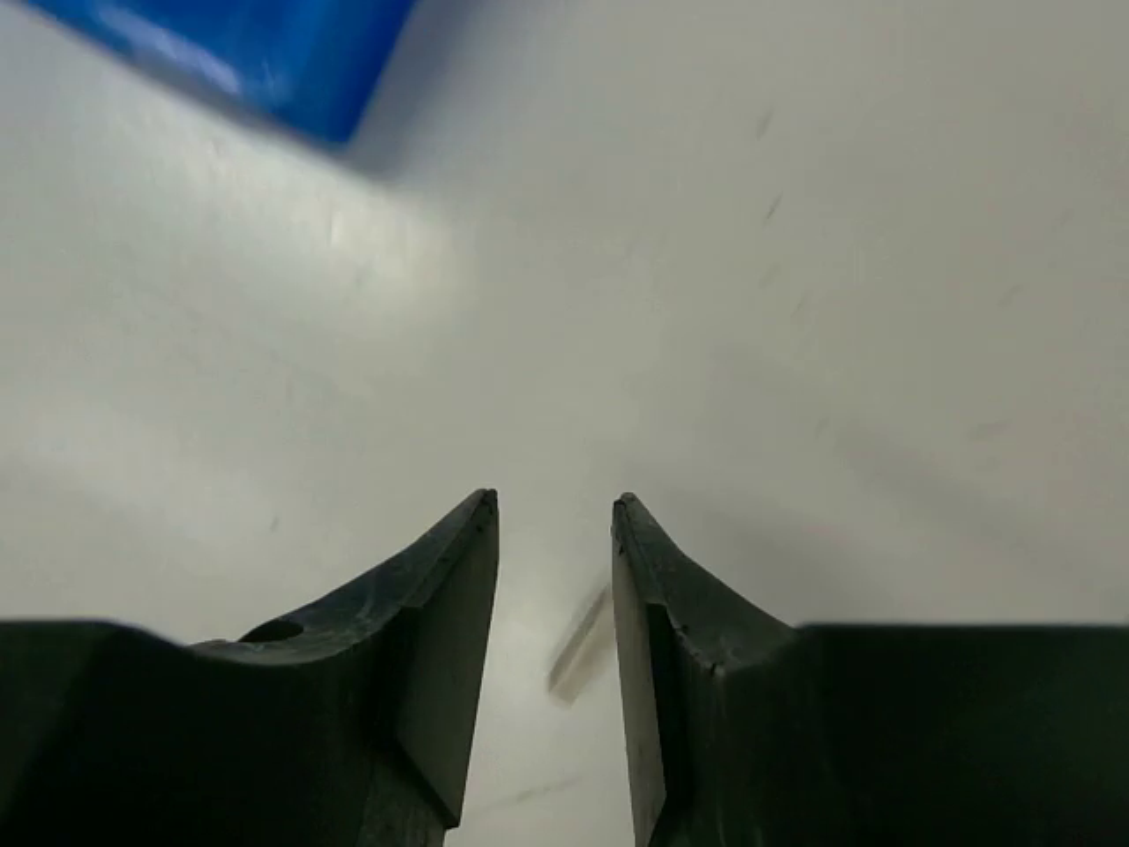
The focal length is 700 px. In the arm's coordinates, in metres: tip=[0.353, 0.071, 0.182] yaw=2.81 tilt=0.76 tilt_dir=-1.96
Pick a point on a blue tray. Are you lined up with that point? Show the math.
Blue tray: at (267, 60)
Where the gripper would land, going straight down: (550, 419)
Gap right in the picture ~ -0.096 m
Gap up in the picture ~ 0.131 m
Picture right, in the arm's axes = (cos(yaw), sin(yaw)) = (cos(2.81), sin(2.81)) = (-0.946, 0.326)
Picture up, in the arm's axes = (-sin(yaw), cos(yaw)) = (-0.326, -0.946)
Move = gap right * picture right + gap up * picture up = -0.096 * (-0.946, 0.326) + 0.131 * (-0.326, -0.946) = (0.048, -0.155) m
Target = tip + move = (0.353, 0.071) + (0.048, -0.155) = (0.401, -0.084) m
Length of the move = sqrt(0.048**2 + (-0.155)**2) = 0.162 m
Lined up (within 0.02 m)? 0.162 >= 0.02, so no
